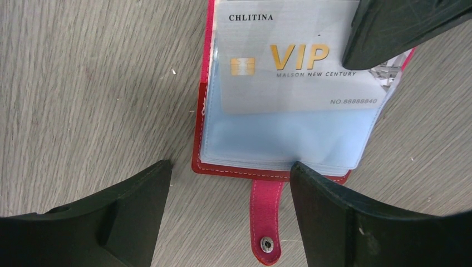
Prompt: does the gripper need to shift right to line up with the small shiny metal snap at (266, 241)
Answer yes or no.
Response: yes

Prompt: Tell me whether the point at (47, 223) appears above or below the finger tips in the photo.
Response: below

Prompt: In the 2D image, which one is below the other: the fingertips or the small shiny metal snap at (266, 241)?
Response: the small shiny metal snap at (266, 241)

